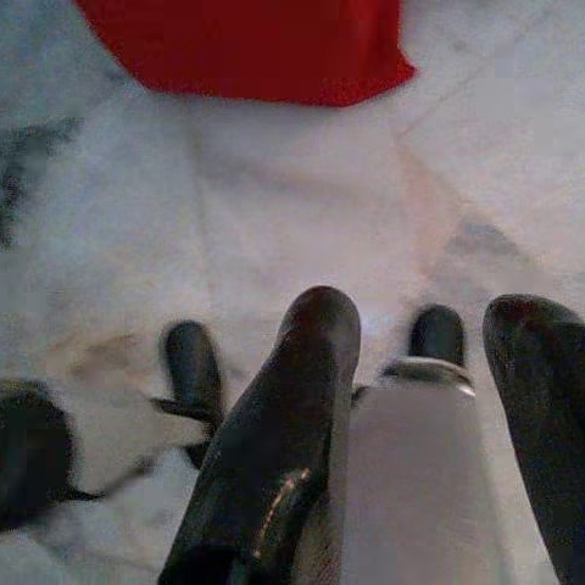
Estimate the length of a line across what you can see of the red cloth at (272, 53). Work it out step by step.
True size ≈ 33.4 cm
Endpoints: (113, 53), (400, 53)
Apparent size = 400 − 113 = 287 px
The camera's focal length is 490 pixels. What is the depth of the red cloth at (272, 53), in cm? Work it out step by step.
Distance = focal length × true size ÷ apparent size = 490 × 33.4 ÷ 287 = 57.0 cm
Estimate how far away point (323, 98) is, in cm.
60.8
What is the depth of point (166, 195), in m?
0.66
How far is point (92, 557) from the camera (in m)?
0.67
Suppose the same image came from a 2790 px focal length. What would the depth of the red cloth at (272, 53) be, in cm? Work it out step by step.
Distance = focal length × true size ÷ apparent size = 2790 × 33.4 ÷ 287 = 324.7 cm
